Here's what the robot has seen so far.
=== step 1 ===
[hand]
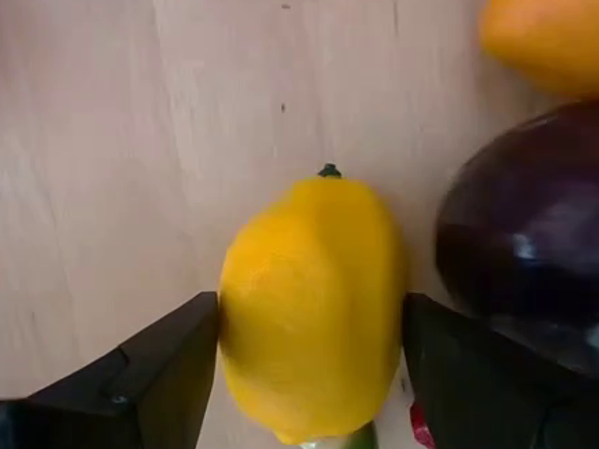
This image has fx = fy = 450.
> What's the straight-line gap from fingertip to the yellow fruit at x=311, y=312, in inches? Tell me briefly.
roughly 0.5 inches
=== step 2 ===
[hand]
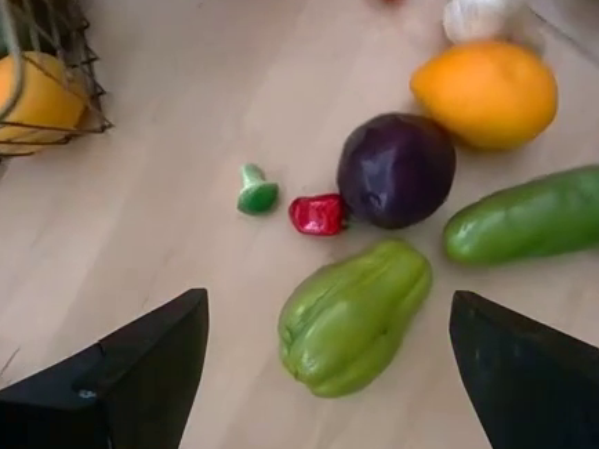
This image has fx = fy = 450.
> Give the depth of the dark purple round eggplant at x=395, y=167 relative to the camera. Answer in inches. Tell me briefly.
Approximately 9.4 inches.
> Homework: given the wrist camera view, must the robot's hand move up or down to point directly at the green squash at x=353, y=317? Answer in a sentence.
It has to go down to point at the green squash at x=353, y=317.
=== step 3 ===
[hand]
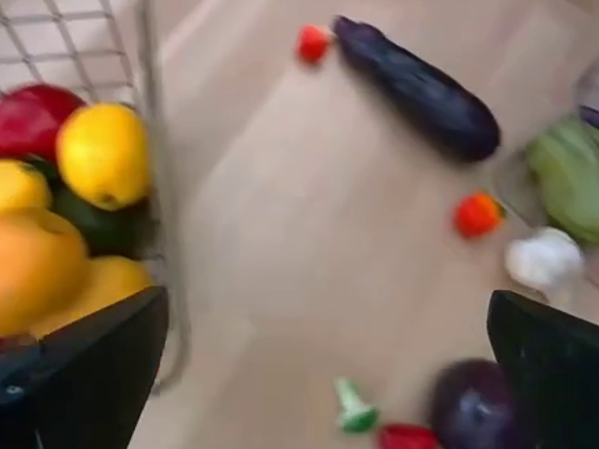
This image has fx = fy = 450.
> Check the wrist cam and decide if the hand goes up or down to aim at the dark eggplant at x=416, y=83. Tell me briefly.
Looks like up.
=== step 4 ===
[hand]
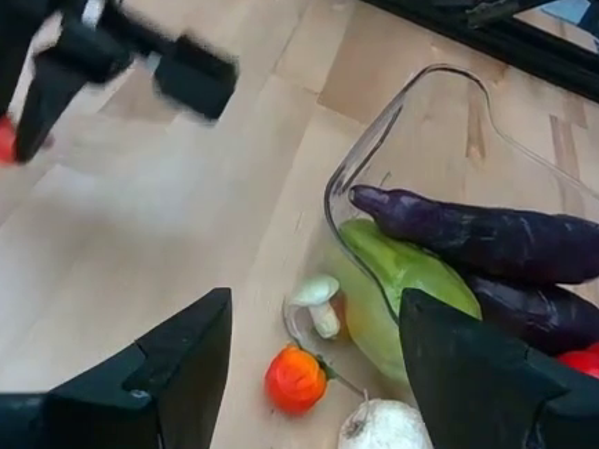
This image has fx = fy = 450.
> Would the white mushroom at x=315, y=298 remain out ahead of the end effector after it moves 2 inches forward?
Yes
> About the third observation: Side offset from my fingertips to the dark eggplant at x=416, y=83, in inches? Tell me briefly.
Roughly 3.7 inches right for the dark eggplant at x=416, y=83.
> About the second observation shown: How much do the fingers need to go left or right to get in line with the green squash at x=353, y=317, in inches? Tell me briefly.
1.2 inches right, more or less.
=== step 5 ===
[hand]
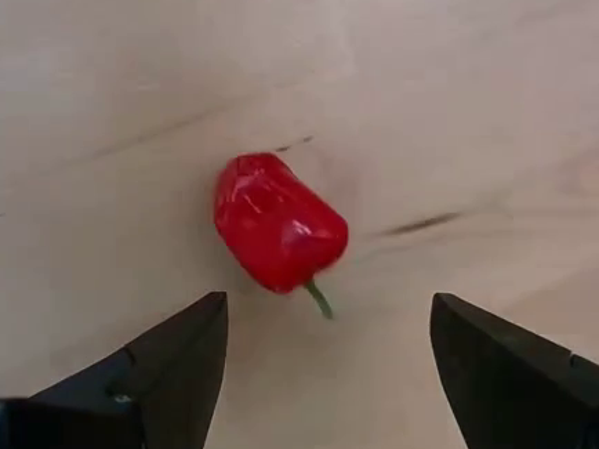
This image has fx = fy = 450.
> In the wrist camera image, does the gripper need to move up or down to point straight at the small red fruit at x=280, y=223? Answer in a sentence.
The gripper should go up.
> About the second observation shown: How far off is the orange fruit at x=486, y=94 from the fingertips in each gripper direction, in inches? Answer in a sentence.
The move is 4.0 inches right, 1.7 inches up and 5.9 inches forward.
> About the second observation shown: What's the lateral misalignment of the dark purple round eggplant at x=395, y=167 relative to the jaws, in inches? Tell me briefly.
Something like 2.1 inches right.
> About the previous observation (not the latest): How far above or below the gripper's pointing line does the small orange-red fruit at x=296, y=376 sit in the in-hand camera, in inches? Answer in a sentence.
It's 3.3 inches down.
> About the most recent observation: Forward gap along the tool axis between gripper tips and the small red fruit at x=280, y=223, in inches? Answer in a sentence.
That'd be 0.3 inches.
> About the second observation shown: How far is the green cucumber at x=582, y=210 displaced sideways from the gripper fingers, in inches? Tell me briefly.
Around 6.1 inches right.
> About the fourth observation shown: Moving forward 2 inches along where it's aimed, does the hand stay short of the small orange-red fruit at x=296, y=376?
Yes
